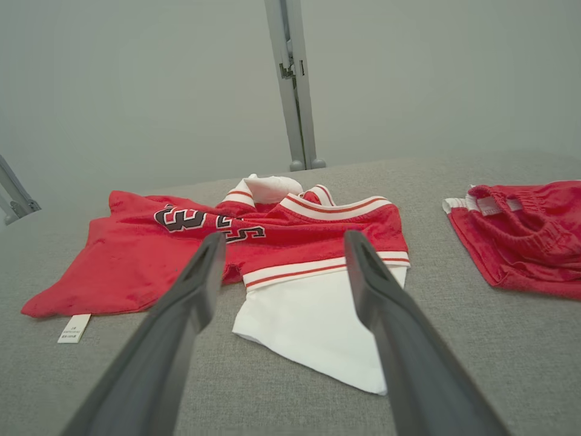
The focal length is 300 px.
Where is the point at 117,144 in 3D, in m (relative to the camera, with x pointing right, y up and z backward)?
(-0.533, 0.227, -0.885)

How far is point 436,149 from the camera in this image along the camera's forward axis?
32.36 inches

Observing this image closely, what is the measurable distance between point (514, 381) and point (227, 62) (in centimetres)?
80.3

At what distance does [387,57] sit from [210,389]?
0.76m

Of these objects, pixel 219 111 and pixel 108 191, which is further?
pixel 108 191

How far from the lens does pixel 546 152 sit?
479 mm

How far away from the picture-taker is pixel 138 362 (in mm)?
60

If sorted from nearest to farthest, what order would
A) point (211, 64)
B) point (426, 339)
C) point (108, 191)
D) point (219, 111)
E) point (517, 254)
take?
point (426, 339) → point (517, 254) → point (211, 64) → point (219, 111) → point (108, 191)

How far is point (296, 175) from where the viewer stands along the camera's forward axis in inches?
20.34

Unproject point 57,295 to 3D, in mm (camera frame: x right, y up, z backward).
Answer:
(-261, -87, -314)

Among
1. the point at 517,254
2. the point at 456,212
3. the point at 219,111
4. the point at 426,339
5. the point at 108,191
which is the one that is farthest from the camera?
the point at 108,191

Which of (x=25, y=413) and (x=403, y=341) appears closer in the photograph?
(x=403, y=341)

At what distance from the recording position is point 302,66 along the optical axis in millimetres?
741

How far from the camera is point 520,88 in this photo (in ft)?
2.37

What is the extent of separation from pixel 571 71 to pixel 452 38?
11.43 inches

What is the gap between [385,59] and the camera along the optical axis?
0.71 m

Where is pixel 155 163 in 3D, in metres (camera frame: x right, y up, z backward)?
(-0.426, 0.172, -0.914)

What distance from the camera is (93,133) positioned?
2.851ft

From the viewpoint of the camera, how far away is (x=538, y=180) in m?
0.40

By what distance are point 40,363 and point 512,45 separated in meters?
1.00

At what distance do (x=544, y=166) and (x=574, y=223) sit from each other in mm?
221

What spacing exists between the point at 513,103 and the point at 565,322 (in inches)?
27.70
